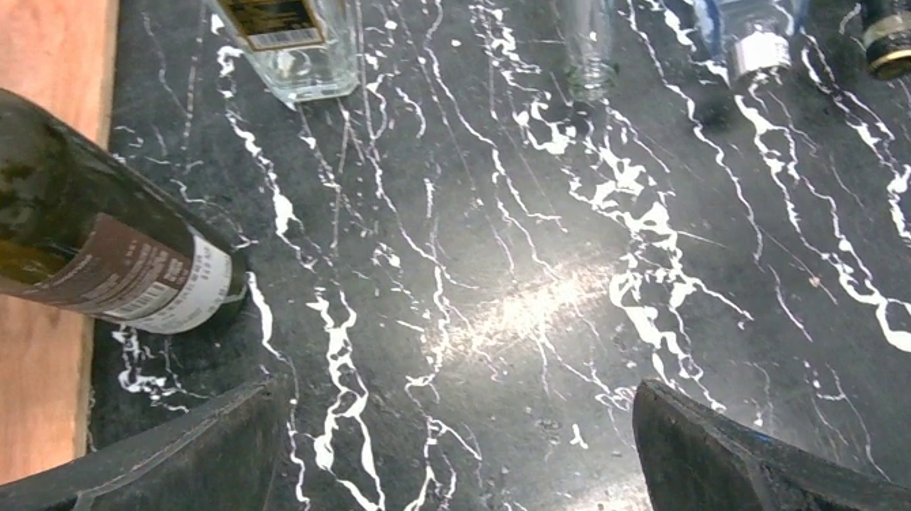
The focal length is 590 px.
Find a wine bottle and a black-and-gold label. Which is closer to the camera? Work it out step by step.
Wine bottle: pixel (38, 224), depth ~ 21.4 cm
Black-and-gold label: pixel (263, 25), depth ~ 32.4 cm
Depths: 21.4 < 32.4
Closer: wine bottle
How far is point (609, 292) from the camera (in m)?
0.380
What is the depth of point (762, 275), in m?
0.378
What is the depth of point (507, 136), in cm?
39.9
